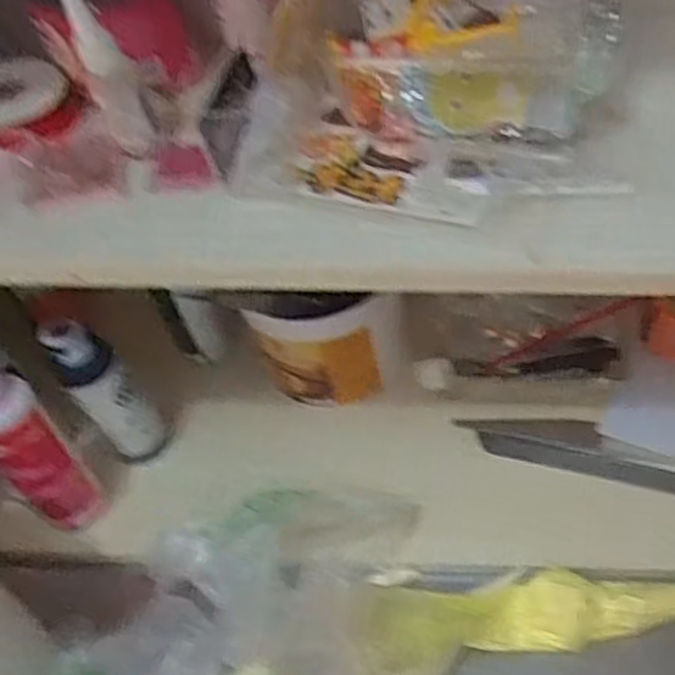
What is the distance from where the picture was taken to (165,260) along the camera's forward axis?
1.467ft

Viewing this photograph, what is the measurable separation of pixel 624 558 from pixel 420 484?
180 millimetres

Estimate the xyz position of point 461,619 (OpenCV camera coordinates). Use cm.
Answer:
(8.8, 20.3, 48.9)

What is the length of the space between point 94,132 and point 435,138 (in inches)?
8.28

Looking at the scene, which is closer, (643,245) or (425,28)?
(643,245)

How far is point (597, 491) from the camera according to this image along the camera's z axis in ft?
1.877

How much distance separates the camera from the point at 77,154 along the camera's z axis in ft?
1.631

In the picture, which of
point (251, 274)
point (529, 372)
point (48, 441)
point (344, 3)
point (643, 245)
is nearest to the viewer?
point (643, 245)

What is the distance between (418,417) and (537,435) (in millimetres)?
109

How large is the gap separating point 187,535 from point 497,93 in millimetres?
373

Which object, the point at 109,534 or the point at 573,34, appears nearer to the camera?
the point at 573,34

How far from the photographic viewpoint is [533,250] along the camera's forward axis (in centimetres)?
39.4

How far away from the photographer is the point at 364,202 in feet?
1.443

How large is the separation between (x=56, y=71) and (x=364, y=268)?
0.261m

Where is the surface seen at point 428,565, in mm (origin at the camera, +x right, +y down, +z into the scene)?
(74, 186, 565)

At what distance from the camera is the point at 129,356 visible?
0.731m

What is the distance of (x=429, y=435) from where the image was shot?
0.634 metres

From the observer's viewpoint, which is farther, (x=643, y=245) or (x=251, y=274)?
(x=251, y=274)

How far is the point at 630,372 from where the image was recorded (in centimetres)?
63.3

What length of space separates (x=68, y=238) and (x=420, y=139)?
21.2 cm

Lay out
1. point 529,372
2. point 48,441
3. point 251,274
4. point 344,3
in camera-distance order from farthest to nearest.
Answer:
point 529,372
point 48,441
point 344,3
point 251,274

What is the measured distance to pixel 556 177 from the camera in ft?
1.372

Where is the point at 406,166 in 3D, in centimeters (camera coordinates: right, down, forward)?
(4.5, -10.1, 45.6)
